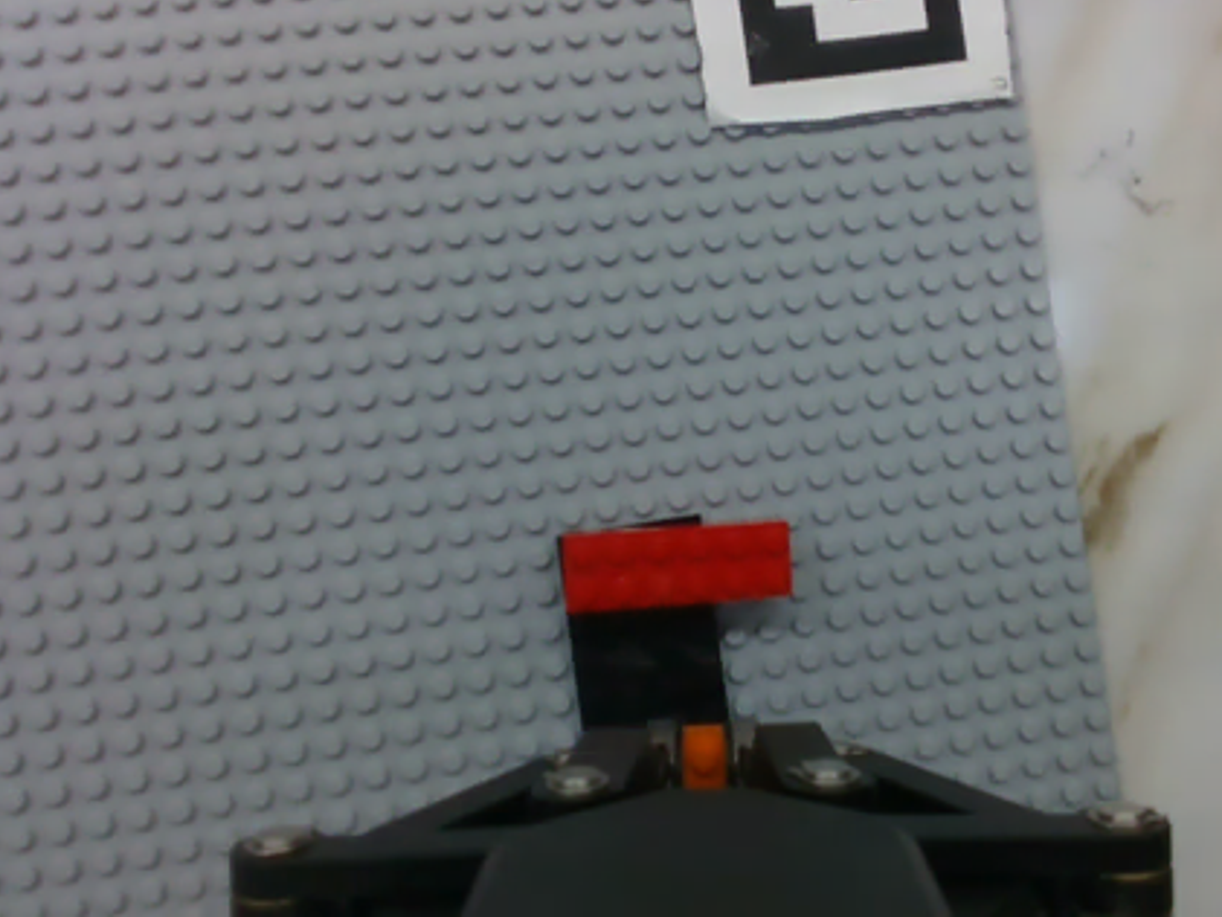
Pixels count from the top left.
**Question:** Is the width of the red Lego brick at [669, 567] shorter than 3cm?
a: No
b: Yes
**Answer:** b

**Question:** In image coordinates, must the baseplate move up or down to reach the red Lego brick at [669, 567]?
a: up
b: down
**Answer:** b

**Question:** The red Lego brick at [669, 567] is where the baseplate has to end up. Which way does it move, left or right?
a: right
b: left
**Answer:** a

